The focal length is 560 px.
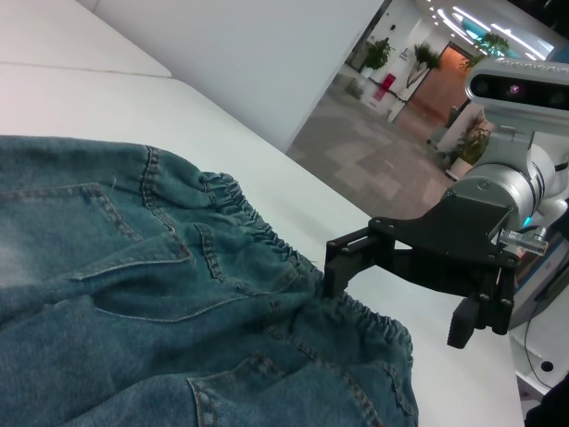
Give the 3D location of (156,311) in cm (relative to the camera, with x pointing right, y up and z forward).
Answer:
(-7.2, -5.5, 31.5)

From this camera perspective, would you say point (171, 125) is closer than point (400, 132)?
Yes

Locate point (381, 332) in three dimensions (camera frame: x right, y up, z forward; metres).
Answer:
(0.065, -0.080, 0.382)

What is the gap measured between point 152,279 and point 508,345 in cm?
48.3

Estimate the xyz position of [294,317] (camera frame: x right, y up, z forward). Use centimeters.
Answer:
(0.7, -7.3, 39.8)

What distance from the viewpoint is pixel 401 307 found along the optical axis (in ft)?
1.885

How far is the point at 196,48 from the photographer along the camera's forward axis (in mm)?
866

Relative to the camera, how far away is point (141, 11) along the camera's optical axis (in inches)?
34.72

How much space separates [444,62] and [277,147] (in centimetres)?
414.8

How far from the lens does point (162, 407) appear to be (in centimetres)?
24.8

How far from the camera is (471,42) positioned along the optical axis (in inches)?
178.81

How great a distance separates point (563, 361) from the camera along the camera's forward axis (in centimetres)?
183.8

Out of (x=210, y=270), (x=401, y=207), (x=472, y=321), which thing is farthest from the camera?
(x=401, y=207)

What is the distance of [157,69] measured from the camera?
816mm

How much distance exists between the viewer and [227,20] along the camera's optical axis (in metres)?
0.843

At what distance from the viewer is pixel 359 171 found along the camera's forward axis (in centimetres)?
344.8

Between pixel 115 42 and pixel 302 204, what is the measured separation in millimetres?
381

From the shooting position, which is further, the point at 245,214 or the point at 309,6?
the point at 309,6

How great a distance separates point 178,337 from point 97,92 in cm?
38.5

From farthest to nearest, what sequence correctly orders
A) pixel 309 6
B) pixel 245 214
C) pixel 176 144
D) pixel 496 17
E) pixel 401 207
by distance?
pixel 496 17, pixel 401 207, pixel 309 6, pixel 176 144, pixel 245 214

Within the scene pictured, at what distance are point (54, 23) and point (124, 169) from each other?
399mm

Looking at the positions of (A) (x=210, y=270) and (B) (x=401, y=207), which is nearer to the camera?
(A) (x=210, y=270)

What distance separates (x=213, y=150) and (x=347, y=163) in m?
2.832
